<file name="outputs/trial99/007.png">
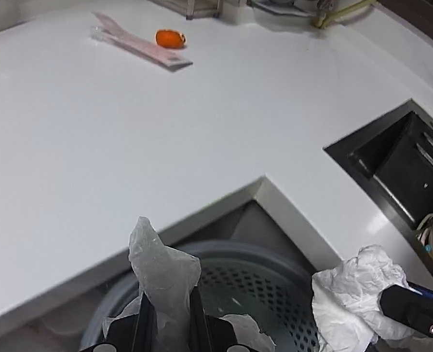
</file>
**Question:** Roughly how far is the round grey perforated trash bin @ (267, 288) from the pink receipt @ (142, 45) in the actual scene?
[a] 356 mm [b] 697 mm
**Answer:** a

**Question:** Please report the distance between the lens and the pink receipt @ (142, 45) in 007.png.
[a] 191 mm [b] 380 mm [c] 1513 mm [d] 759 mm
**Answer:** b

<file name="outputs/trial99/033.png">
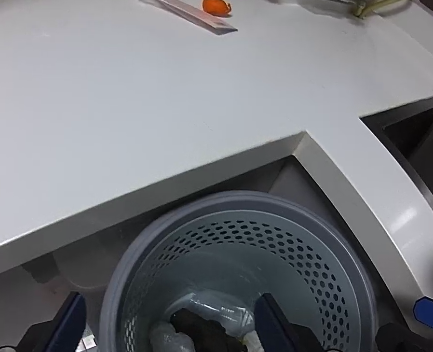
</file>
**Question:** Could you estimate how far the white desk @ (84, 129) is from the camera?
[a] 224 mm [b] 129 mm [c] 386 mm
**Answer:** a

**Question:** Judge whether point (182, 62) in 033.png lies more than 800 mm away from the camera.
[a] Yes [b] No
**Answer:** b

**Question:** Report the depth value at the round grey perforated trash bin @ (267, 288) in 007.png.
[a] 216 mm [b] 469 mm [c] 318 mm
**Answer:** c

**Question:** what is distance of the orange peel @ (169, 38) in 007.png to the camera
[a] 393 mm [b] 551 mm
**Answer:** a

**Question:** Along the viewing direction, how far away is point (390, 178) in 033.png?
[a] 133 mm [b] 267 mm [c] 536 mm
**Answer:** b

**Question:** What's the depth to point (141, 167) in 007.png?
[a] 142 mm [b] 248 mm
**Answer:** b

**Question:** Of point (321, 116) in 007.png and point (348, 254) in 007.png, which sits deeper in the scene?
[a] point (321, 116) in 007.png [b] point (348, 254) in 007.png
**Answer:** a

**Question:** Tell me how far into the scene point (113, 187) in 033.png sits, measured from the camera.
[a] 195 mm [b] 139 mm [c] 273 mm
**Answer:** a

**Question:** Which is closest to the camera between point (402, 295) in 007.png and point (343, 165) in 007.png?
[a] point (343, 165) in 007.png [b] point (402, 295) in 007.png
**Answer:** b

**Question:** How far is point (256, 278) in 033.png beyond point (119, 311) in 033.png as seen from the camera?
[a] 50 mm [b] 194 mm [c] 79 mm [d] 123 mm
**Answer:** b

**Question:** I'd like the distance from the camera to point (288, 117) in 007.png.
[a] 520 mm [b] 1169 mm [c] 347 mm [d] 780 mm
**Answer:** c

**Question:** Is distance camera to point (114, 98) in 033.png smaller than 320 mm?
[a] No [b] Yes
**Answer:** b

